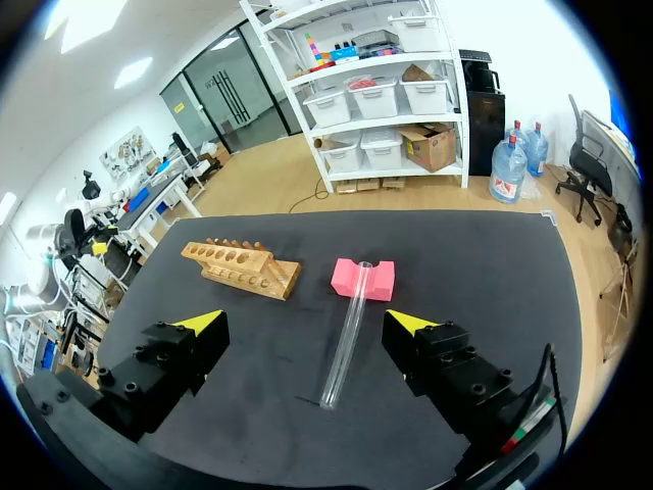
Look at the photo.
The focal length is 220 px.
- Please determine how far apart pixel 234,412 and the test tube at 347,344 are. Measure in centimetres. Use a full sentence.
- In the real scene, pixel 234,412 and the test tube at 347,344 are separated by 20.2 cm, point to point.
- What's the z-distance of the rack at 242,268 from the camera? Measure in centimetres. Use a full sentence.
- The rack at 242,268 appears at a camera distance of 29.9 cm.
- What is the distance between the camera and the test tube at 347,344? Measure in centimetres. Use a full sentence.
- In this image, the depth of the test tube at 347,344 is roughly 24.7 cm.
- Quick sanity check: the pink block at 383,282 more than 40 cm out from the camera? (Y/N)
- N.
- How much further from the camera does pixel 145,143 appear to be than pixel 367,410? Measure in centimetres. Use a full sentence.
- The distance from the camera to pixel 145,143 minus the distance to pixel 367,410 comes out to 306.7 cm.
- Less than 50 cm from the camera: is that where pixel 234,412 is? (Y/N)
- Y.
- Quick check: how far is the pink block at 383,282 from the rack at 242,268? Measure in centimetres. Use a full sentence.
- A straight line from the pink block at 383,282 to the rack at 242,268 would be 19.5 cm long.
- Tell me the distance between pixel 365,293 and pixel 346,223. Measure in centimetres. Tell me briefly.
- The distance separating pixel 365,293 and pixel 346,223 is roughly 17.2 cm.
